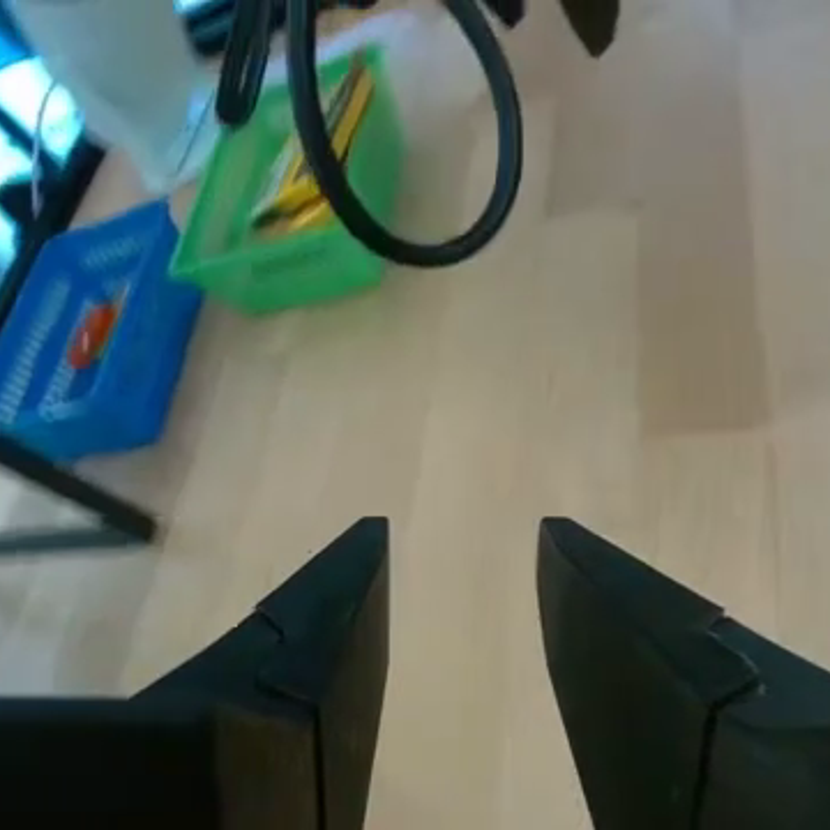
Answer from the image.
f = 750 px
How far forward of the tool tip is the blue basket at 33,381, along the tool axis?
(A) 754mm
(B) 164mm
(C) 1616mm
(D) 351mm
(D)
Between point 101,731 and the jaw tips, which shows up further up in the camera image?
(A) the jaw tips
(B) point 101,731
(A)
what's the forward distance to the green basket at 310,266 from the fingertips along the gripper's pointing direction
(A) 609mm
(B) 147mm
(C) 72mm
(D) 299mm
(D)
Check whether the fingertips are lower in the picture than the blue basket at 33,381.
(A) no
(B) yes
(B)
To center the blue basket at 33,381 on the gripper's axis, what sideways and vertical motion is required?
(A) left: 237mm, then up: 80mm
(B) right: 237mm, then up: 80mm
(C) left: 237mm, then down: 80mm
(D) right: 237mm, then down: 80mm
(C)
